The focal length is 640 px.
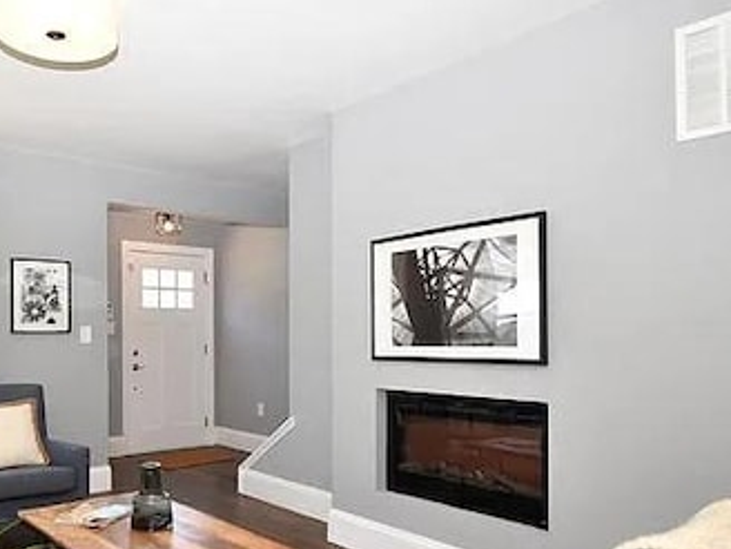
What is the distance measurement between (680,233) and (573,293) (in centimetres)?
45

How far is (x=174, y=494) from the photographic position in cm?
462

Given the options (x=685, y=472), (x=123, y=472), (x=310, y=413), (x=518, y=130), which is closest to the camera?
(x=685, y=472)

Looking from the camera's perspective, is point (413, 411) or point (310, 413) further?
point (310, 413)

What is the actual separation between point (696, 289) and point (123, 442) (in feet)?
16.9

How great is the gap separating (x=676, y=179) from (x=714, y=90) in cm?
32

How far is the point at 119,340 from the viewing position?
6.05 m

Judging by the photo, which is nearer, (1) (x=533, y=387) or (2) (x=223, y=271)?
(1) (x=533, y=387)

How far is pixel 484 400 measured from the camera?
322cm

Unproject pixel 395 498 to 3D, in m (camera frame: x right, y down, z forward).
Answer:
(0.14, 1.23, 3.49)

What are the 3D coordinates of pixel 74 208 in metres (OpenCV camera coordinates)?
(-2.23, -0.51, 4.58)

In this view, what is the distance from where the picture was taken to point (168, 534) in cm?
235

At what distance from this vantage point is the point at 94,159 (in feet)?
15.3

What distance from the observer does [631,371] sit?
8.91ft

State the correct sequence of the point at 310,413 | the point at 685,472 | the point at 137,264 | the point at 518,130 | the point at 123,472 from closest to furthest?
the point at 685,472 → the point at 518,130 → the point at 310,413 → the point at 123,472 → the point at 137,264

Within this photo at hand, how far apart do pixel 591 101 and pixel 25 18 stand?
227cm

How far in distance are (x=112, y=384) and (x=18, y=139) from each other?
2.75 metres

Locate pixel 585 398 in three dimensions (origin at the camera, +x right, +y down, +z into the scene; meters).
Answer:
(0.88, 0.52, 2.83)

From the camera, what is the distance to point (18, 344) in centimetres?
424

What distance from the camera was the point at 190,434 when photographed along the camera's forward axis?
6.50 meters

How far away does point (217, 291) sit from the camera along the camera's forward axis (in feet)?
22.4

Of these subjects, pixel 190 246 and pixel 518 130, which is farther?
pixel 190 246

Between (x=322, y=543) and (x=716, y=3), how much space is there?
3.14 meters
